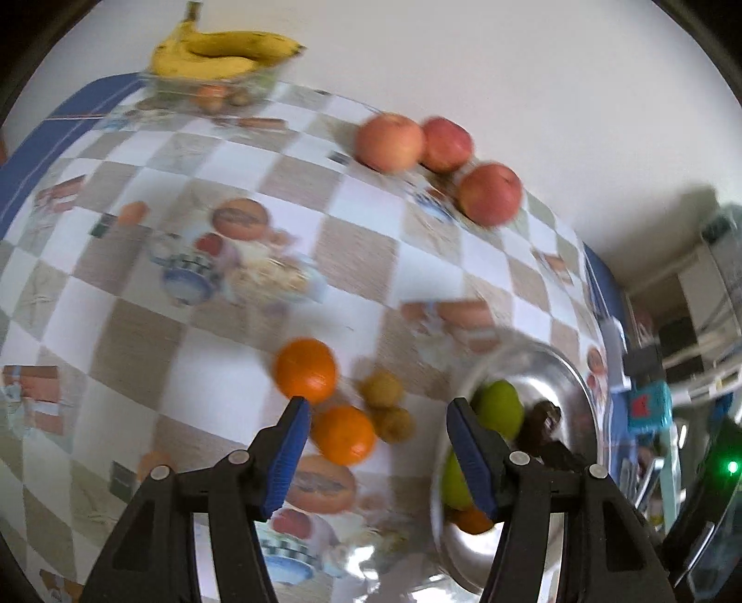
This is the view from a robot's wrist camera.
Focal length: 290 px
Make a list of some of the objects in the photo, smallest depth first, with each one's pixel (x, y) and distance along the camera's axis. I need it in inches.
- orange fruit: [344, 435]; 5.9 in
- orange fruit: [306, 368]; 6.0 in
- green fruit: [456, 495]; 6.3 in
- orange fruit: [471, 520]; 6.3 in
- small brown round fruit: [395, 425]; 6.7 in
- small brown round fruit: [382, 389]; 6.9 in
- green fruit: [499, 408]; 7.6 in
- red apple: [386, 143]; 9.2 in
- metal bowl: [537, 371]; 9.6 in
- red apple: [490, 195]; 10.3 in
- red apple: [449, 146]; 10.8 in

